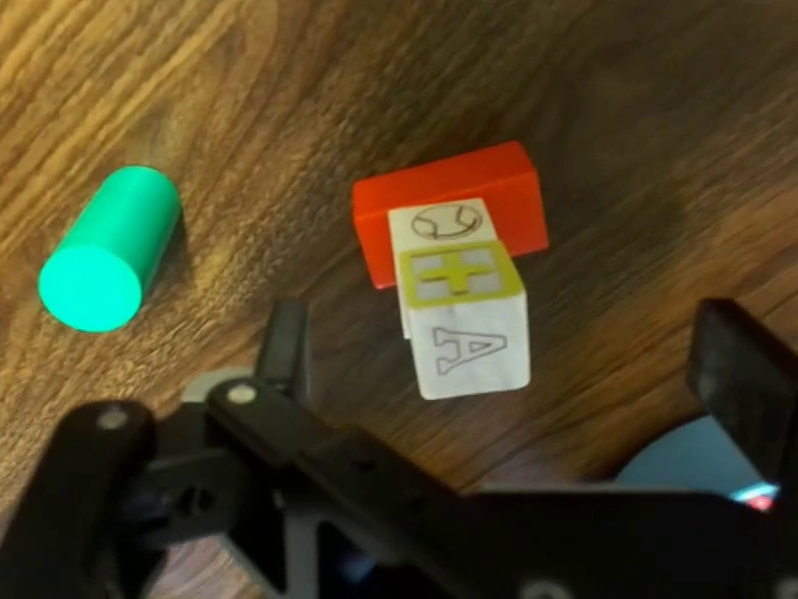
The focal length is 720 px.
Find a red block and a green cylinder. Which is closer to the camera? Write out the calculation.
Red block: pixel (490, 174), depth ≈ 23.1 cm
Green cylinder: pixel (97, 272), depth ≈ 20.1 cm
Depths: 20.1 < 23.1
Closer to the camera: green cylinder
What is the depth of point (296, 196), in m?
0.258
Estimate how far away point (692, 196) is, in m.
0.262
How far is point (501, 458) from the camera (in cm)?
32.6
